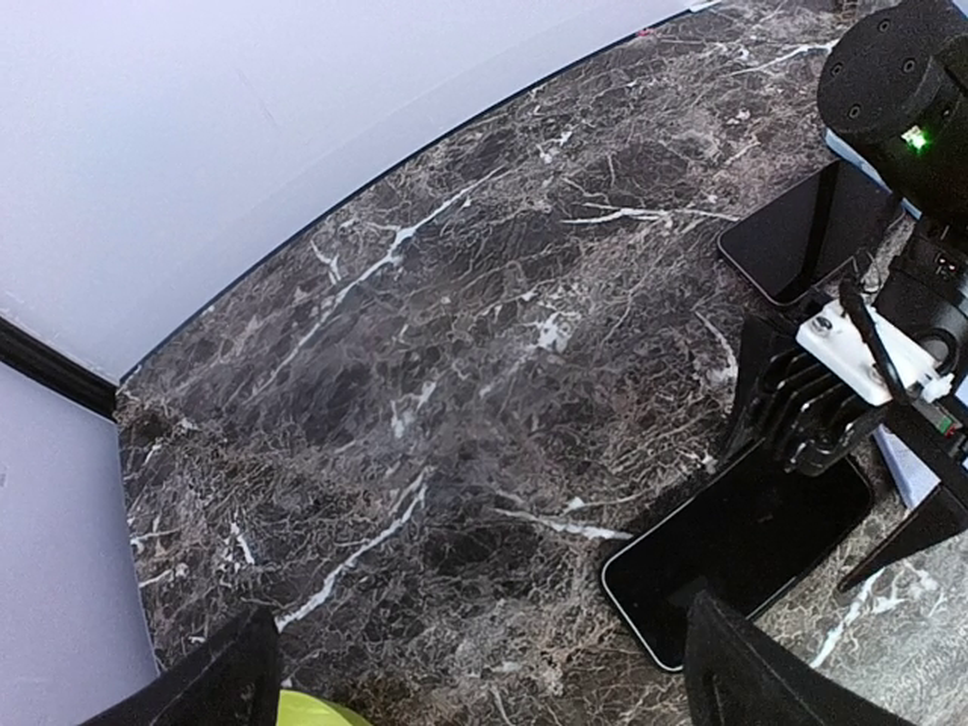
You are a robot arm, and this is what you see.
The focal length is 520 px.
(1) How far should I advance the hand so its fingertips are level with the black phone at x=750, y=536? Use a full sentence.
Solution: The remaining forward travel before the fingers are even with the black phone at x=750, y=536 is 11.3 centimeters.
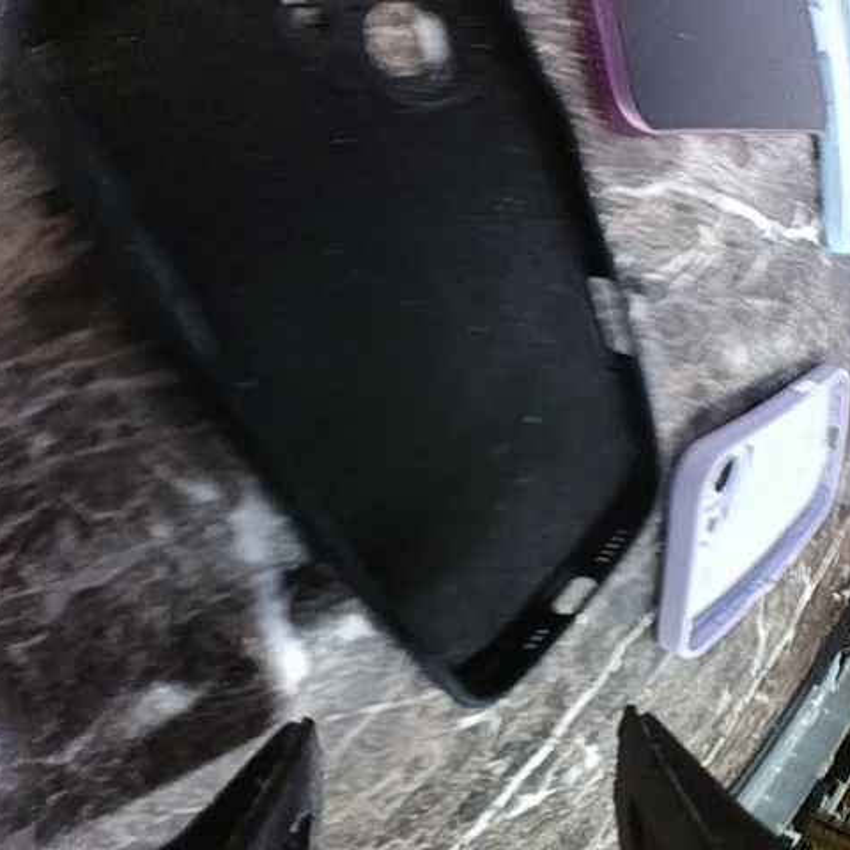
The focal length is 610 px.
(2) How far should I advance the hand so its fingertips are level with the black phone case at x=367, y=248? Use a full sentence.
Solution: The remaining forward travel before the fingers are even with the black phone case at x=367, y=248 is 3.0 centimeters.
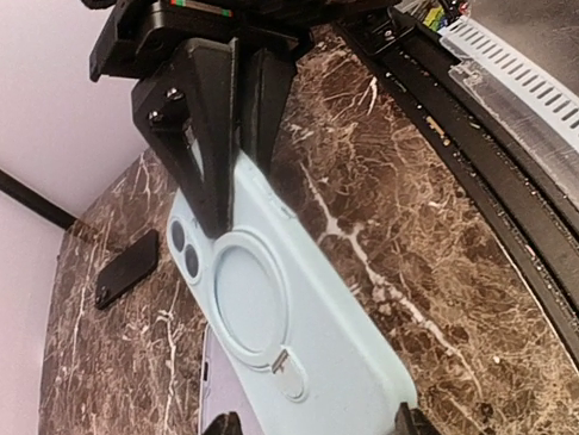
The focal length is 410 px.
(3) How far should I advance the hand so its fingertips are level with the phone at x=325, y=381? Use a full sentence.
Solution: The remaining forward travel before the fingers are even with the phone at x=325, y=381 is 3.0 centimeters.
